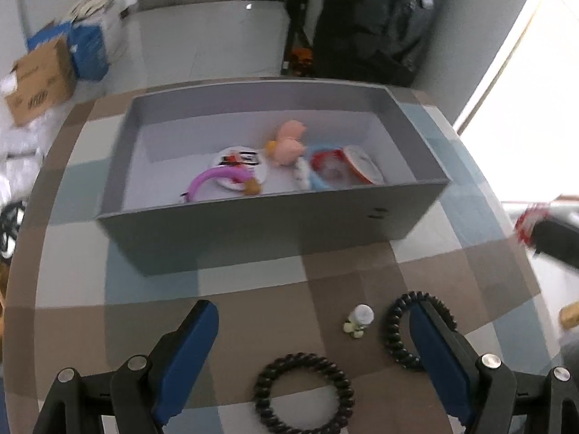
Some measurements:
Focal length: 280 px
(1) Which sits in front relative to the camera, the black backpack or the pink toy seen at (286, 148)?
1. the pink toy
2. the black backpack
Solution: 1
(2) please estimate depth for the grey box
1. 2 inches
2. 4 inches
3. 11 inches
4. 7 inches
Solution: 4
